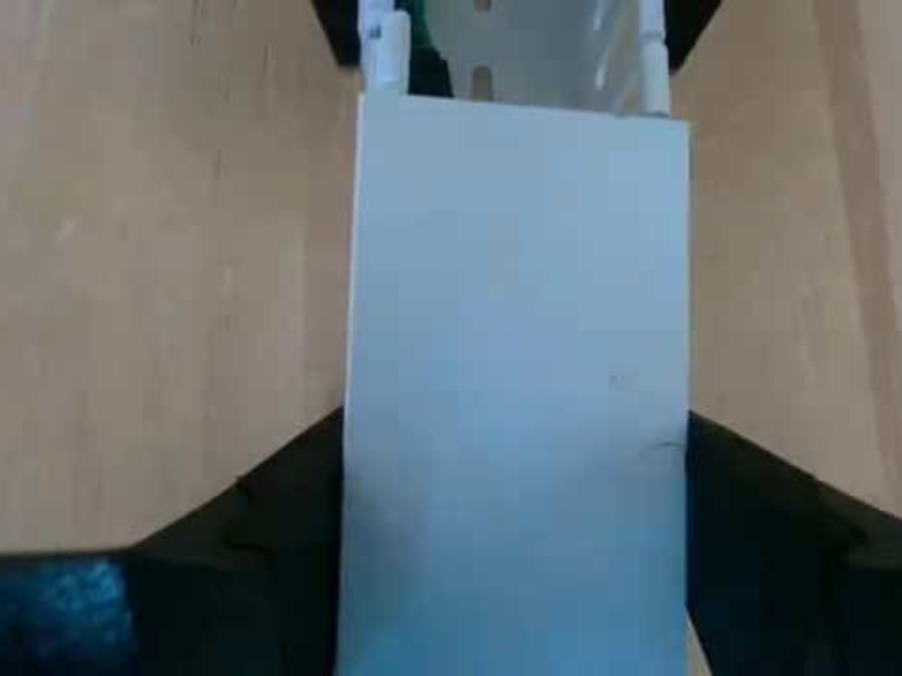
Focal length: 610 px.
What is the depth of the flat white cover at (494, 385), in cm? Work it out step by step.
Actual span: about 4.9 cm
Opposite edges: (348, 384), (687, 387)
Span in the image = sqrt((687 - 348)^2 + (387 - 384)^2) = 339 px
Depth = focal length * actual span / span in the image = 610 * 4.9 / 339 = 8.8 cm
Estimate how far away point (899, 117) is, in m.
0.153
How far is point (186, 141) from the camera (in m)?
0.130
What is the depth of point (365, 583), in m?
0.081
